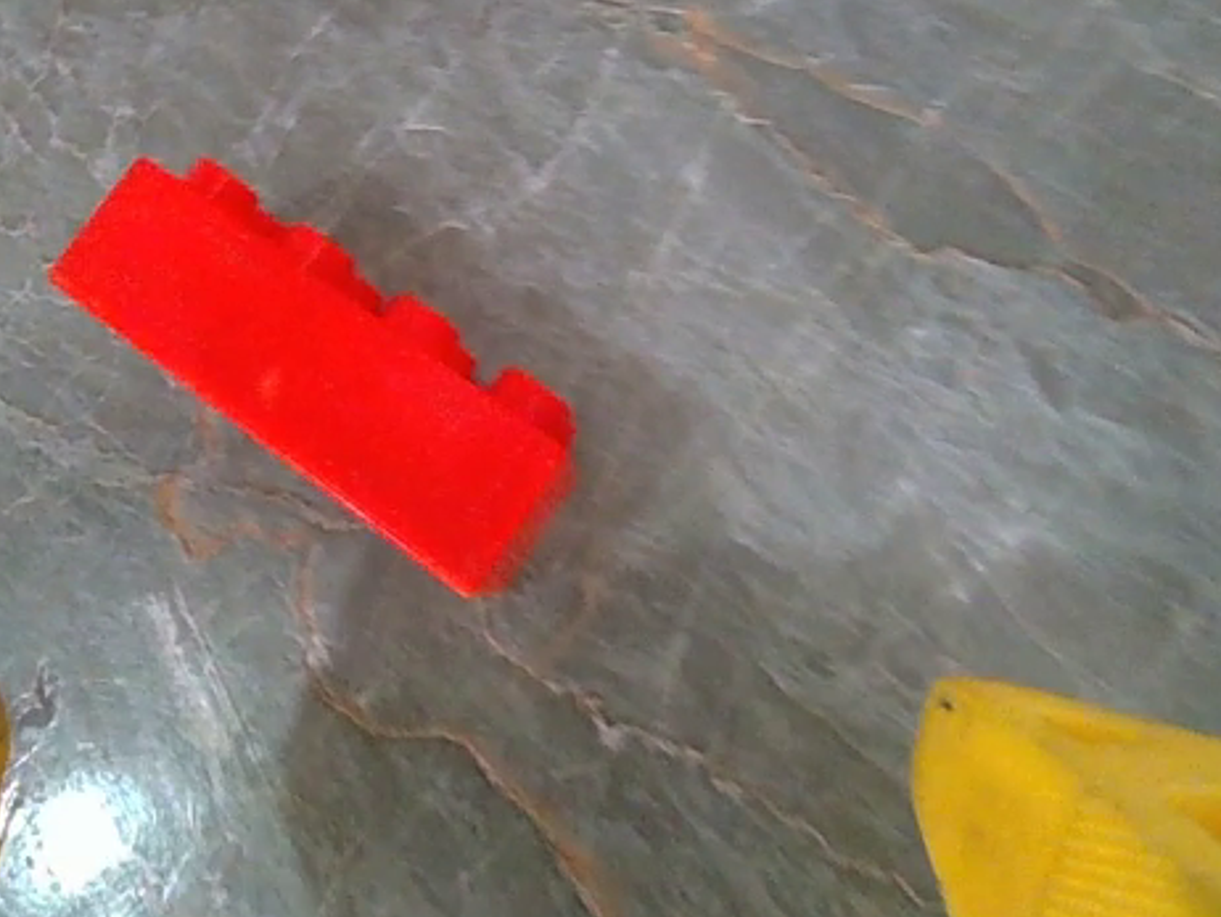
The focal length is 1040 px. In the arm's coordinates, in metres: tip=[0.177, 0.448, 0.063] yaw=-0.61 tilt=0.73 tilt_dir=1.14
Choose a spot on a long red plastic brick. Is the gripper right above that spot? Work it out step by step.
Long red plastic brick: pixel (313, 376)
Spot straight below the gripper: (517, 694)
Offset right in the picture ≈ -0.019 m
Offset up in the picture ≈ 0.036 m
Picture right, in the arm's axes = (cos(yaw), sin(yaw)) = (cos(-0.61), sin(-0.61)) = (0.820, -0.573)
Picture up, in the arm's axes = (-sin(yaw), cos(yaw)) = (0.573, 0.820)
Move = offset right × picture right + offset up × picture up = -0.019 × (0.820, -0.573) + 0.036 × (0.573, 0.820) = (0.005, 0.040) m
Goal = tip + move = (0.177, 0.448) + (0.005, 0.040) = (0.182, 0.488) m
Length of the move = √(0.005² + 0.040²) = 0.040 m
Lined up (within 0.02 m)? 0.040 ≥ 0.02, so no
